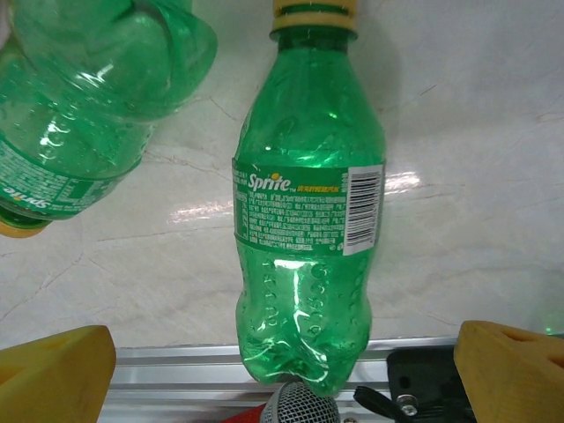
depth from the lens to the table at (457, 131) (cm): 15.1
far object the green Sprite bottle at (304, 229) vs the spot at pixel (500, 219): spot at pixel (500, 219)
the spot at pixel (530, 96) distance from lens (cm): 14.0
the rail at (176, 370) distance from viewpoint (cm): 26.1
